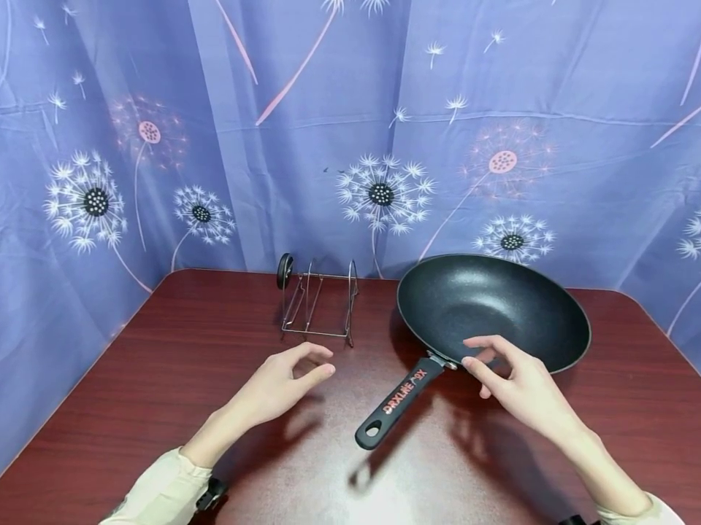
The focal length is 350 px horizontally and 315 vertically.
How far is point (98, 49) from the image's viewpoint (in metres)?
0.51

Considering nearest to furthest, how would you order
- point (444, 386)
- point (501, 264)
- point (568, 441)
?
point (568, 441) → point (444, 386) → point (501, 264)

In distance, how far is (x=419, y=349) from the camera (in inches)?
24.06

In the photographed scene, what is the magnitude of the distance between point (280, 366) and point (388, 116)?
427 mm

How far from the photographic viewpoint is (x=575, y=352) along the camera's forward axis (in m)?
0.55

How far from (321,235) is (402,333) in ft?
0.88

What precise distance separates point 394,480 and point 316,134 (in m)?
0.56

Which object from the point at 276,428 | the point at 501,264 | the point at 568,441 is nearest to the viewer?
the point at 568,441

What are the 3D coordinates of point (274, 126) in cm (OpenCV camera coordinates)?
(-12.2, -24.2, 55.3)

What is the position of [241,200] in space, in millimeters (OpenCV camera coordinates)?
(-209, -132, 657)

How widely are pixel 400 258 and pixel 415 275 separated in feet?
0.17

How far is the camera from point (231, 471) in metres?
0.44

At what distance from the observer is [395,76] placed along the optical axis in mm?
490

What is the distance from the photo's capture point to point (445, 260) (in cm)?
72.5

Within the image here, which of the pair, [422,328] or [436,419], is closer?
[436,419]

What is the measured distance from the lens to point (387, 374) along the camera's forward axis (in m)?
0.57

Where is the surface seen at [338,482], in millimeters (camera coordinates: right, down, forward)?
(-16, 308, 437)

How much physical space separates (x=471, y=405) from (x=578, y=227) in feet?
1.33

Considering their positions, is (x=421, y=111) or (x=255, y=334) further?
(x=255, y=334)

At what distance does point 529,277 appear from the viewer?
675 mm

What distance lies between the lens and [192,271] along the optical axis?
791 mm

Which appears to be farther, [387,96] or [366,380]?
[366,380]

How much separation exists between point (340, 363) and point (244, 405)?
9.04 inches
